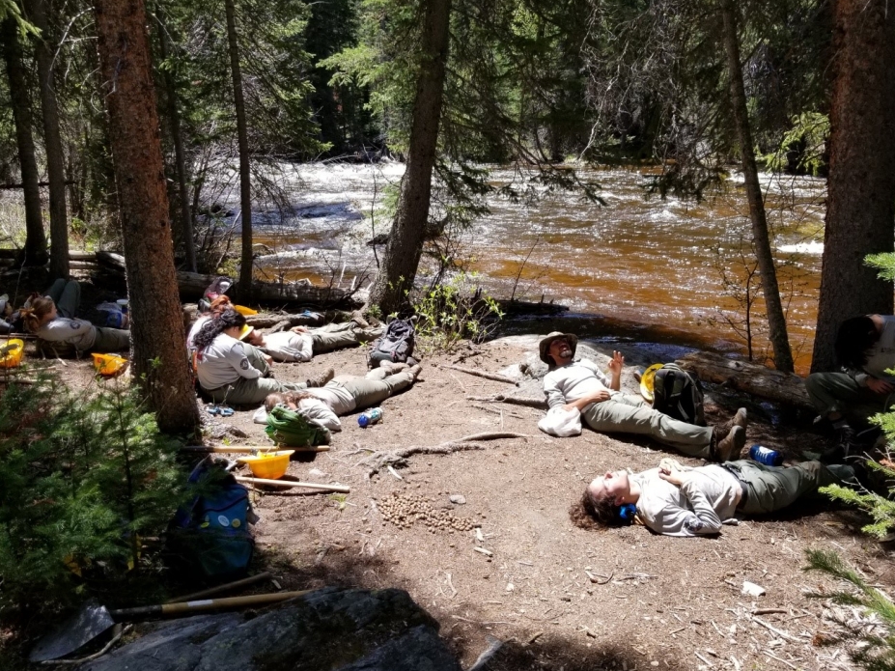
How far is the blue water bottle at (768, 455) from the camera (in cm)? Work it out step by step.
Edges: (749, 450), (783, 462)
Actual size ≈ 32.5 cm
Size in the image = sqrt((783 - 749)^2 + (462 - 450)^2) = 36 px
Focal length ≈ 630 px
Distance = focal length * actual size / size in the image = 630 * 32.5 / 36 = 568.8 cm
